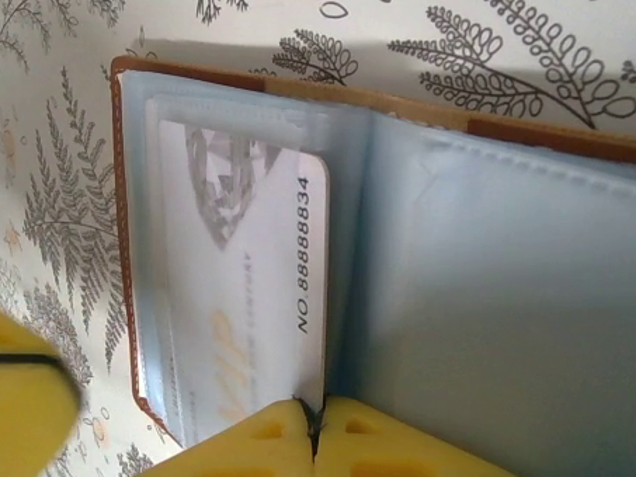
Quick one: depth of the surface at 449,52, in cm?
around 7.7 centimeters

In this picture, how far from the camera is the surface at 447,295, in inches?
around 2.9 inches

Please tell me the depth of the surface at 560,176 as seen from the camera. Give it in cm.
around 6.1 centimeters

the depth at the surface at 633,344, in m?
around 0.058 meters

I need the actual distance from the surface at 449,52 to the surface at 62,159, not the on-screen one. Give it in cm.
around 15.2 centimeters

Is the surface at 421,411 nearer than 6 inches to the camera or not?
yep

